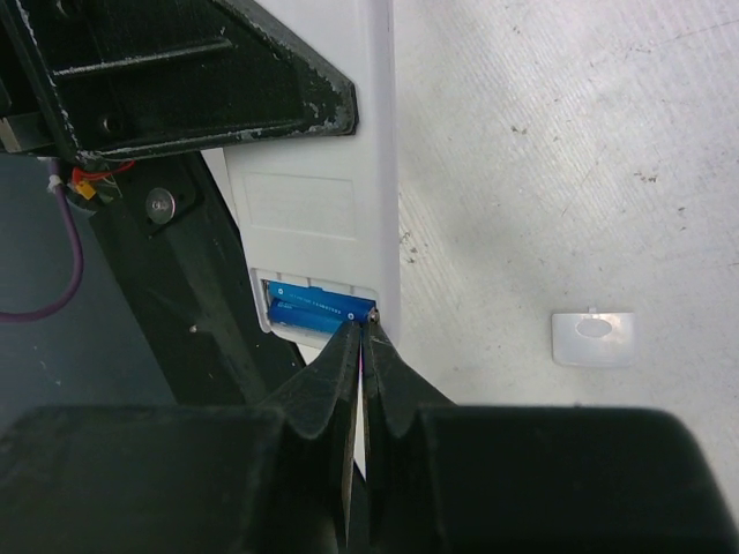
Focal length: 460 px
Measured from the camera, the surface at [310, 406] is 79 millimetres away.
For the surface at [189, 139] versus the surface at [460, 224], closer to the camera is the surface at [189, 139].
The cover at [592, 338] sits 284 millimetres from the camera.
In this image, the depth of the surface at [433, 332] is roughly 319 millimetres.
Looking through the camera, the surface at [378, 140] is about 118 millimetres away.
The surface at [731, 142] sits 248 millimetres from the camera.
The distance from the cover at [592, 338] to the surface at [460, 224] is 110 millimetres.
